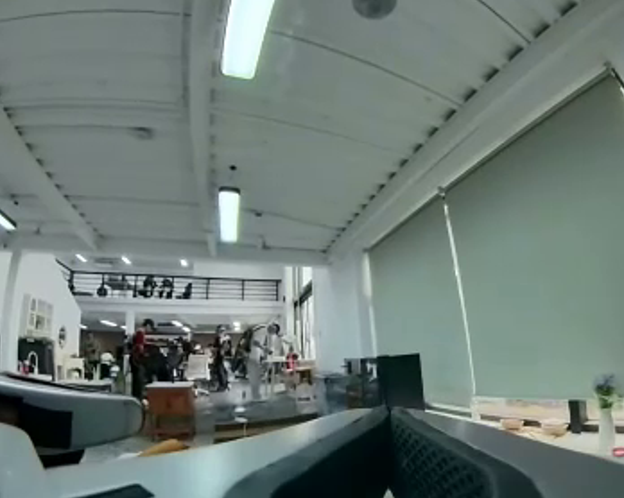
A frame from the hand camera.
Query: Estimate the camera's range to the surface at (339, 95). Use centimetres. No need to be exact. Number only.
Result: 188
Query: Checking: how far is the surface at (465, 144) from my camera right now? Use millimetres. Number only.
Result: 1937
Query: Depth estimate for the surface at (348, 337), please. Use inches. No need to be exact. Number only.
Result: 152
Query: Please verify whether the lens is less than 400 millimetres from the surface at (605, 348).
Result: nope
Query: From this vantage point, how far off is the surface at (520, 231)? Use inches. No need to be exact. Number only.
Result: 59
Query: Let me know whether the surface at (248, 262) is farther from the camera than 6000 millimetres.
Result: nope
